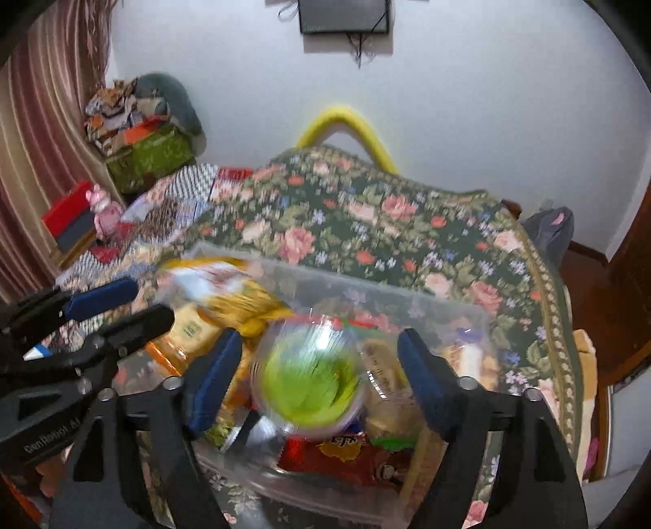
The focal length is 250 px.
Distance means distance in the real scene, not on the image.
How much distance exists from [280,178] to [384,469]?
1.461ft

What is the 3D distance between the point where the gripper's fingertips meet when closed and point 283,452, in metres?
0.098

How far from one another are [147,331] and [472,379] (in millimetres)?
147

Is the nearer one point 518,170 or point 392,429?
point 392,429

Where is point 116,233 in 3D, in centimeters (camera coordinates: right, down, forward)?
(-76.0, -13.6, 71.6)

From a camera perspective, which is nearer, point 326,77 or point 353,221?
point 353,221

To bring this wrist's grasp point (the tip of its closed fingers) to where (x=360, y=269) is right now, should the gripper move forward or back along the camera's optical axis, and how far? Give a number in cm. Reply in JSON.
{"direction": "forward", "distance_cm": 17.6}

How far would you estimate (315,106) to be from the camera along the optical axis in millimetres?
1076

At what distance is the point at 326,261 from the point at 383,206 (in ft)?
0.621

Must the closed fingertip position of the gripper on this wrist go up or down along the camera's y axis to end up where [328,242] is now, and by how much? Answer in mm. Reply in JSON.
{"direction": "up", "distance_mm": 72}

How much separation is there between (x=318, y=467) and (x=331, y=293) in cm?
13.3

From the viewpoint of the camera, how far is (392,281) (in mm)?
297

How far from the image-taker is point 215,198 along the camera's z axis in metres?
0.771

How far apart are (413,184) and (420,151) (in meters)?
0.796

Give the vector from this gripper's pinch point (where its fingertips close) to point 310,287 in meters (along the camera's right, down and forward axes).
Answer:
(-0.007, -0.023, 0.068)

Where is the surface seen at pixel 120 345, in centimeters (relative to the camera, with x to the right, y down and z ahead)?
(-9.1, 3.5, 8.5)

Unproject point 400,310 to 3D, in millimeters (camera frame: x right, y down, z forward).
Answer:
(63, 31, 184)

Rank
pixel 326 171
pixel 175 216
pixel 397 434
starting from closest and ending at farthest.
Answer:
1. pixel 397 434
2. pixel 326 171
3. pixel 175 216

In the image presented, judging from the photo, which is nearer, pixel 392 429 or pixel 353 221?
pixel 392 429

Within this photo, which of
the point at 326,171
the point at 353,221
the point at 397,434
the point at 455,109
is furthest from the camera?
the point at 455,109

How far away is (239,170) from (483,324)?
0.815m

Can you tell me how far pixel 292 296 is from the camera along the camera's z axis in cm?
20.8

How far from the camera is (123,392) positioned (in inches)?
7.25

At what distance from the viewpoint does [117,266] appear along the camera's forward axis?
58.4 cm

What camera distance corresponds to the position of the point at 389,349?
14.9cm

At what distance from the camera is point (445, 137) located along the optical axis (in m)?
0.994

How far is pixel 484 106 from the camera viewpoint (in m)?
0.794
